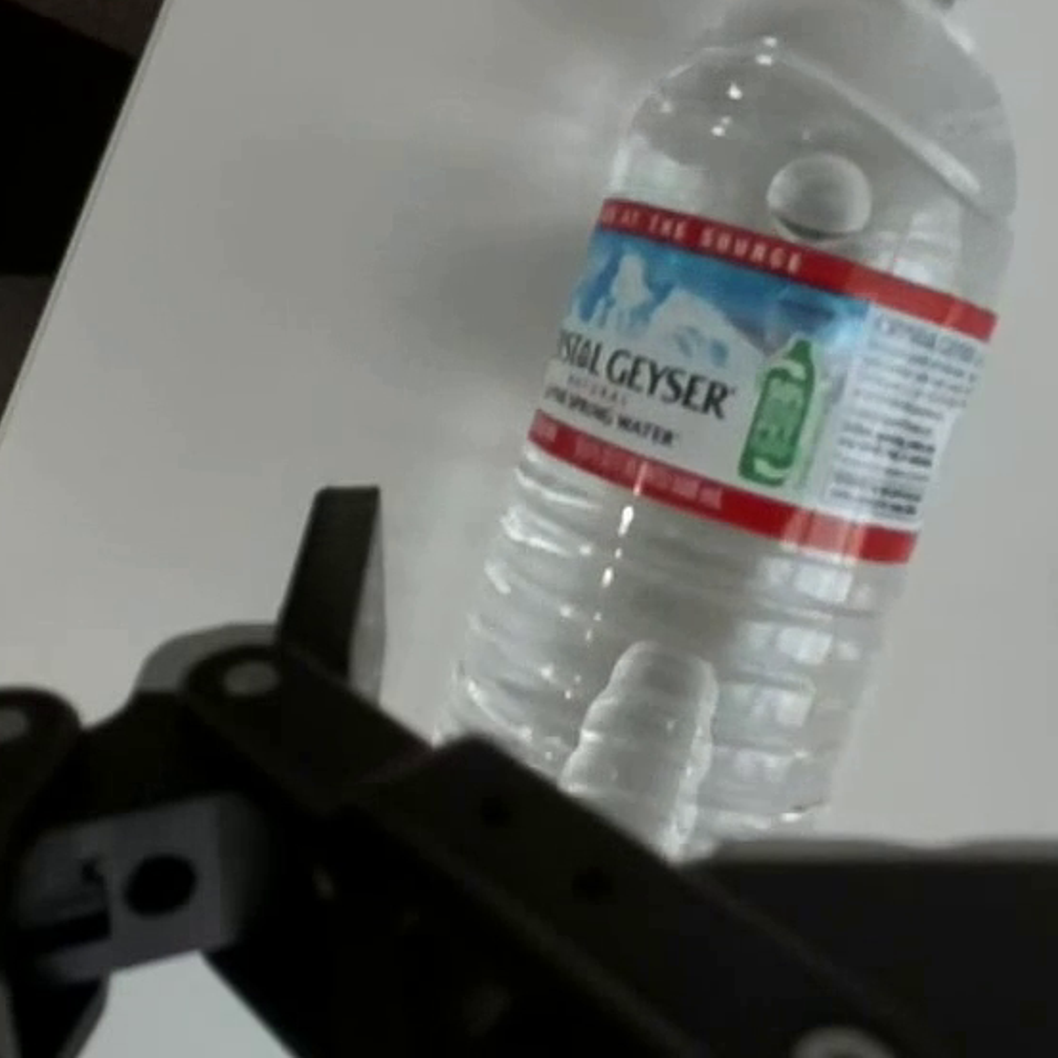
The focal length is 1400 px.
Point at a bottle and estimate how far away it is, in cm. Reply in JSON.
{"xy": [771, 343], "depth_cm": 20.1}
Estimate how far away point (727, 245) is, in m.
0.203
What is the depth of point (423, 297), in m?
0.268
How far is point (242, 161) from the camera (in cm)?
27.0
